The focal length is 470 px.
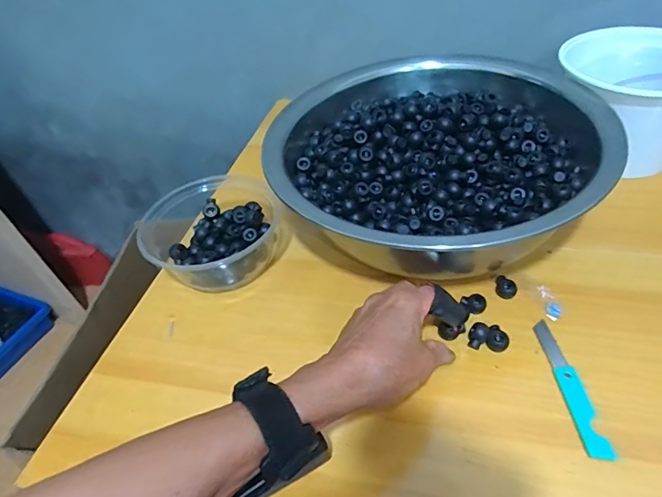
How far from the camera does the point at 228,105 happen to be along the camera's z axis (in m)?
0.827

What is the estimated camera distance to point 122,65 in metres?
0.841

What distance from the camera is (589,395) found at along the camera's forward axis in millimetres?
345

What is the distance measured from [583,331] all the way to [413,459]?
181 mm

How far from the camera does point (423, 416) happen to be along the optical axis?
13.92 inches

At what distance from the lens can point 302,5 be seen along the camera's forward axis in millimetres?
710

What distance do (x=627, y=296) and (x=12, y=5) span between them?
3.188 ft

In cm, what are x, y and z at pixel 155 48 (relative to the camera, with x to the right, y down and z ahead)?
(-29.2, -33.5, 81.3)

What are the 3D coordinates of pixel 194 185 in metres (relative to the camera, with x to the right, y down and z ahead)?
(-0.142, -0.066, 0.509)

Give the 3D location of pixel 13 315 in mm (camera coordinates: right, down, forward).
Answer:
(-728, 153, 1142)

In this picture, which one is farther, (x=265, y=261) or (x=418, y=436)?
(x=265, y=261)

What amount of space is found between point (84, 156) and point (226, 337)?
2.369ft

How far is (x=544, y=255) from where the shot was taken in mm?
448

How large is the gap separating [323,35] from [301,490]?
63.0 cm

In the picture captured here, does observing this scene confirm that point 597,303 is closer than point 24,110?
Yes

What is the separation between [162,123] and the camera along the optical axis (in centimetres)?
89.2

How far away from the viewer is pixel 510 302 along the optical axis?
417mm

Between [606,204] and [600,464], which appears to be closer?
[600,464]

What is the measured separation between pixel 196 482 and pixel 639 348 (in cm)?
34.1

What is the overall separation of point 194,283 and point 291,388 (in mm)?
230

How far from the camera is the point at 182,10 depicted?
770mm

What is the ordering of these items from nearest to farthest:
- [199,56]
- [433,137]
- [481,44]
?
[433,137], [481,44], [199,56]

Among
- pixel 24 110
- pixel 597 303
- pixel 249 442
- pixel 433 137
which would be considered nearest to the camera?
pixel 249 442
